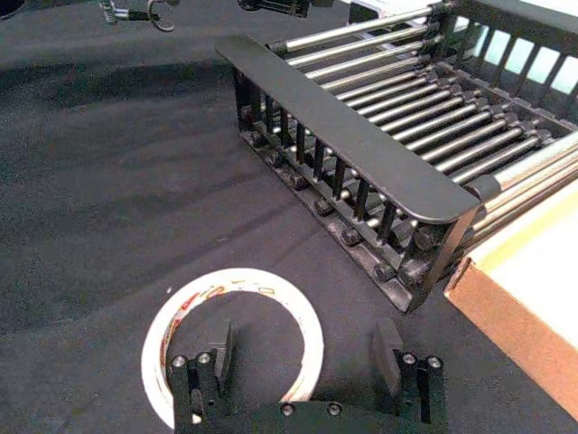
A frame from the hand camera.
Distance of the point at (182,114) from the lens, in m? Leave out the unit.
0.363
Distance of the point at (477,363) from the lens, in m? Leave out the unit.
0.188
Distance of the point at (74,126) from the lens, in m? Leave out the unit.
0.353
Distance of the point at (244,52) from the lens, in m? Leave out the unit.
0.251
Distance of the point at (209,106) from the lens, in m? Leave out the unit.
0.374
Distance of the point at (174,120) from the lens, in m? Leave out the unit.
0.355
